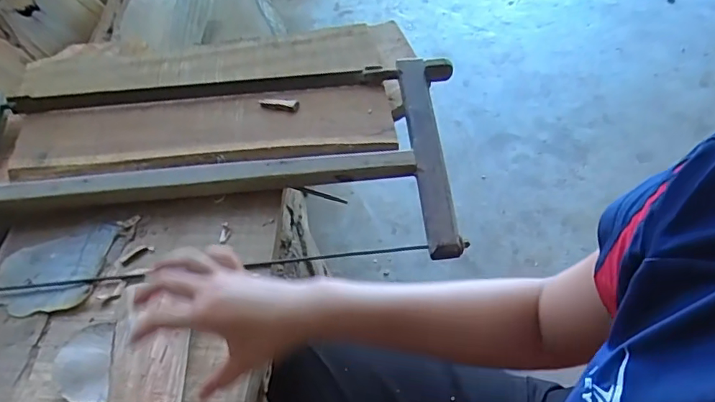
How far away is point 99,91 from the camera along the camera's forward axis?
687 mm

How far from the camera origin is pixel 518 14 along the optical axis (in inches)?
54.89

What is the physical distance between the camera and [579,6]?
4.486ft

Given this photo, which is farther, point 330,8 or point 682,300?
point 330,8

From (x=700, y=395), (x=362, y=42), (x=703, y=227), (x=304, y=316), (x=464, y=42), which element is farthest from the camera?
(x=464, y=42)

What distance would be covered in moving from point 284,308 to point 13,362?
1.002 ft

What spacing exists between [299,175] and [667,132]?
844mm

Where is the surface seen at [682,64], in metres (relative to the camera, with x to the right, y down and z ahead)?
(0.750, -0.313, 1.170)

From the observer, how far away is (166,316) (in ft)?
1.325

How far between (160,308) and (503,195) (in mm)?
745

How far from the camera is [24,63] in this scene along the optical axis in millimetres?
835

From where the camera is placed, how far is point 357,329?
422mm

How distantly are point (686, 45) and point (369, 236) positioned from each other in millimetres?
902

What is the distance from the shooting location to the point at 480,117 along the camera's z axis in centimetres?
115.3

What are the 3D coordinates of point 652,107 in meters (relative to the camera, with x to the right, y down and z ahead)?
(0.640, -0.201, 1.099)

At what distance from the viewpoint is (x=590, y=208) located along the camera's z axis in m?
0.961

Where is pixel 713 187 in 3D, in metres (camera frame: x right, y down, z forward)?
(0.163, -0.006, 0.228)

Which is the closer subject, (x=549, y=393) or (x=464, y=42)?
(x=549, y=393)

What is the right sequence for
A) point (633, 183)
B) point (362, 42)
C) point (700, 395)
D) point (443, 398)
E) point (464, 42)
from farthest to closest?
1. point (464, 42)
2. point (633, 183)
3. point (362, 42)
4. point (443, 398)
5. point (700, 395)

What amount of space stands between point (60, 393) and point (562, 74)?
113.4 cm

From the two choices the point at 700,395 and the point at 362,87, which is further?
the point at 362,87

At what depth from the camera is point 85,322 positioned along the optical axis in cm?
53.8

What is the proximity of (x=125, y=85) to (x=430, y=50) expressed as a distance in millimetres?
787
